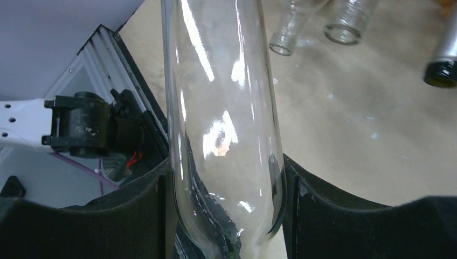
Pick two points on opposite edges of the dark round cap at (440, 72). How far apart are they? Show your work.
True span ≈ 2.1 cm
Opposite edges: (440, 61), (440, 87)
Apparent span = 87 - 61 = 26 px
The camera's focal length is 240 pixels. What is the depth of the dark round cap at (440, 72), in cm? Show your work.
Distance = focal length · true span / apparent span = 240 · 2.1 / 26 = 19.4 cm
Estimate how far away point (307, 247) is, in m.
0.080
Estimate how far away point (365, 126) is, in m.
0.283
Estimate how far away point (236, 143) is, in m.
0.108
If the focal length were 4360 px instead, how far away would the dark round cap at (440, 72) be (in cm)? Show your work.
Distance = focal length · true span / apparent span = 4360 · 2.1 / 26 = 352.2 cm
